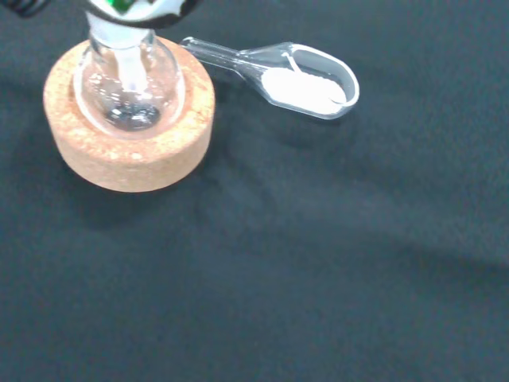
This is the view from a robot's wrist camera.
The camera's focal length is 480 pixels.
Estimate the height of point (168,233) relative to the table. It's 0 mm up.
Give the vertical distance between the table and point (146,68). It's 52 mm up.
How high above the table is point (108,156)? It's 28 mm up.
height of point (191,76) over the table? Its height is 30 mm.
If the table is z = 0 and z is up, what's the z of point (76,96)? It's 30 mm up.
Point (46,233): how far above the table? It's 0 mm up.
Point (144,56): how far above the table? It's 58 mm up.
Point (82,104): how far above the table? Its height is 30 mm.
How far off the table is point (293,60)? It's 20 mm up.
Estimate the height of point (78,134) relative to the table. It's 28 mm up.
